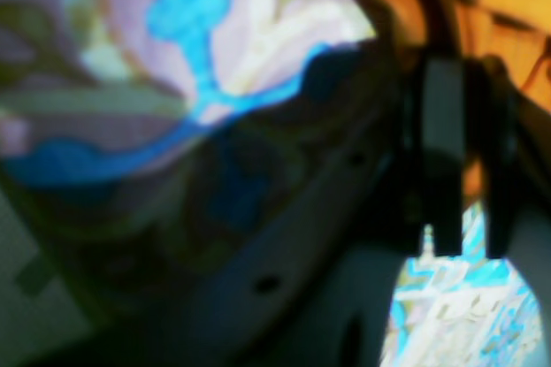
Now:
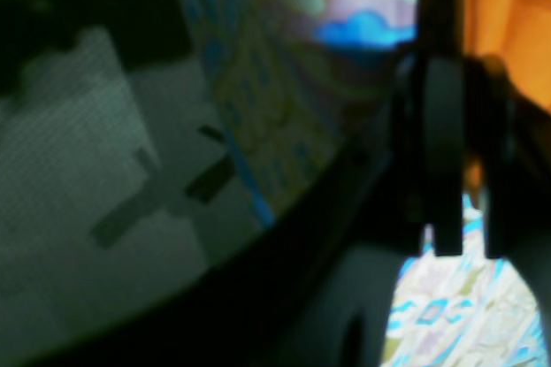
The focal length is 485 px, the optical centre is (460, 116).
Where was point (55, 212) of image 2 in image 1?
out of view
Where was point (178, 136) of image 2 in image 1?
hidden
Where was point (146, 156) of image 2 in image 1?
hidden
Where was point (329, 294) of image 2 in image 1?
on the gripper
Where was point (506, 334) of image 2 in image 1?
out of view
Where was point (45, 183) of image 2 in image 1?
out of view
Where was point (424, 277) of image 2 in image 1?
out of view
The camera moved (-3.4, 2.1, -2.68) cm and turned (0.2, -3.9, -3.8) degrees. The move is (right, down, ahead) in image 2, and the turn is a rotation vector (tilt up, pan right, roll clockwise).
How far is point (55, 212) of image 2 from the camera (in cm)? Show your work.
Match in image 1: out of view, so can't triangulate
Depth ~ 77.9 cm
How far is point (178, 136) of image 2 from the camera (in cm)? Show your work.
Match in image 1: hidden, so can't triangulate
Depth ~ 86.8 cm
